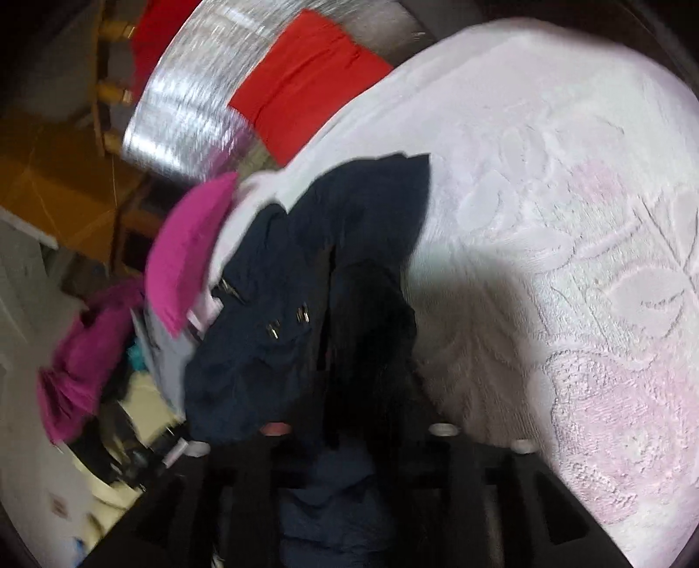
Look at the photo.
> Can you tell me which is farther away, the point at [292, 192] or the point at [557, 166]? Answer in a sentence.
The more distant is the point at [292, 192].
> Are the camera and the point at [549, 461] less than 20cm apart?
Yes.
> Is the point at [185, 341] less than 40cm out from the lens?
No.
> distance the point at [549, 461] and the point at [557, 166]
Report lengths in cm. Tell me briefly.
Straight line: 17.1cm.
> In terms of distance from the camera, does the point at [541, 334] exceed the point at [135, 225]?
No.
